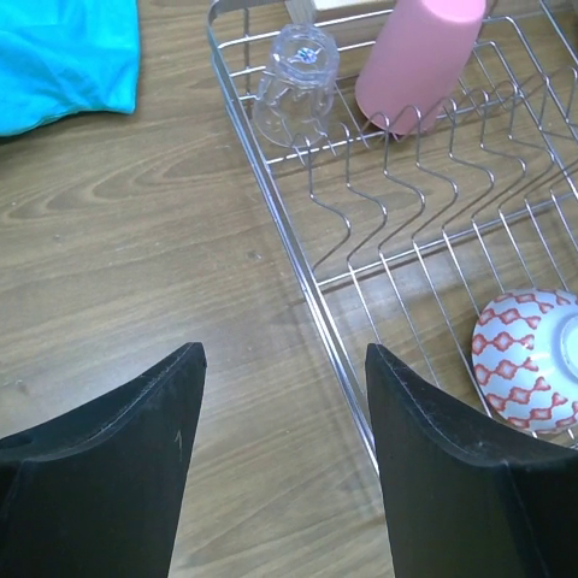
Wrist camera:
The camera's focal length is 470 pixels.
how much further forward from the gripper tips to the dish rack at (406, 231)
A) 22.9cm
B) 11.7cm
A
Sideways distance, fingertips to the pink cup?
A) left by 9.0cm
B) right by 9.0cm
B
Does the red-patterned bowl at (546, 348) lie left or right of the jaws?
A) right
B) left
A
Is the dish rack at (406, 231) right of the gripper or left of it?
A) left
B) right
B
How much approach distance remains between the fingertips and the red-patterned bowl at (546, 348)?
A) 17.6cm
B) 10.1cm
B
